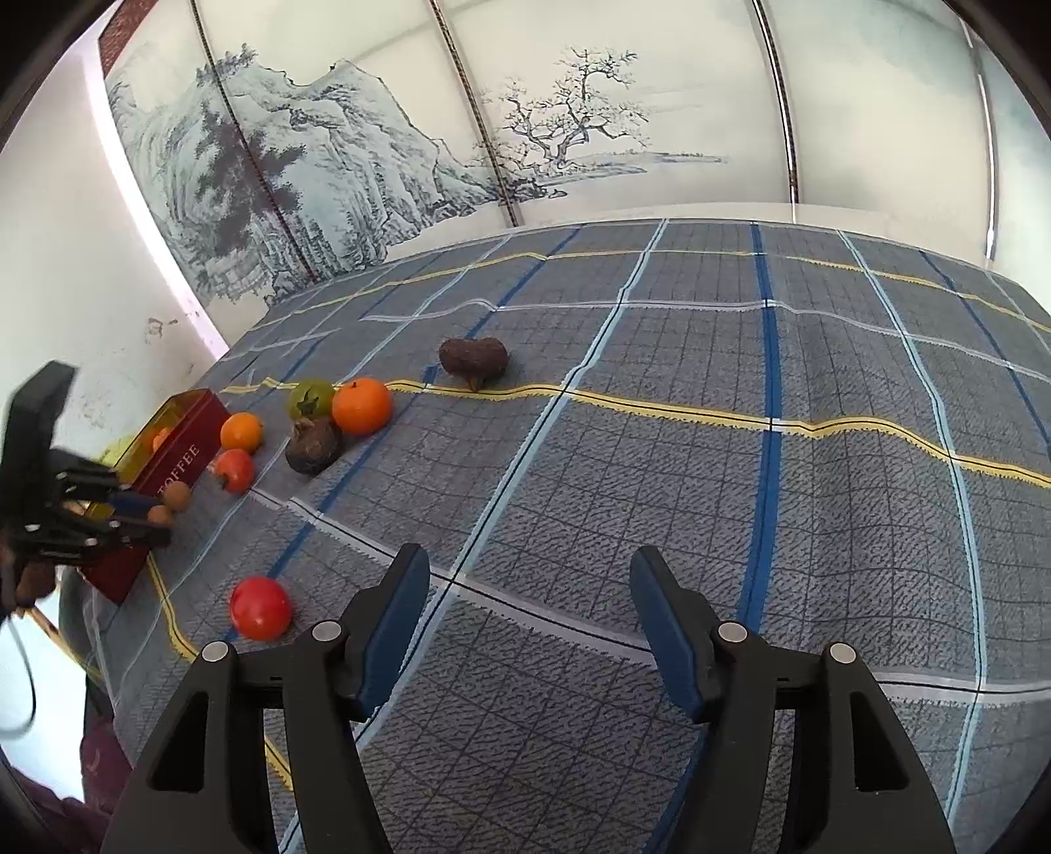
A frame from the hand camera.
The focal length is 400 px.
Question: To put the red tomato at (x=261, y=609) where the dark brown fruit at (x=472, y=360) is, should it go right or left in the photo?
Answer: Right.

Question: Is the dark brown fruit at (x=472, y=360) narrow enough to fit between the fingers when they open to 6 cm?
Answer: Yes.

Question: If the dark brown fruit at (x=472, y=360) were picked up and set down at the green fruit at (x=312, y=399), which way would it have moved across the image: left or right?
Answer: Left.

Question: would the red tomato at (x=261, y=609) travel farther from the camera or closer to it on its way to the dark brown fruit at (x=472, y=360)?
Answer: Farther.

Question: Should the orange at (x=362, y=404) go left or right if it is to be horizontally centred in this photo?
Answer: Right.

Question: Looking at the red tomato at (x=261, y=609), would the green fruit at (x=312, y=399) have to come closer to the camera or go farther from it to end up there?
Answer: Closer.

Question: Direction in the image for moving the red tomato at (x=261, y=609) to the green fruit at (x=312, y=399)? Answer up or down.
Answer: Up.

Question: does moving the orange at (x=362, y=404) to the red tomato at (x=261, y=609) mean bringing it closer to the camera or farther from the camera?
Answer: Closer.

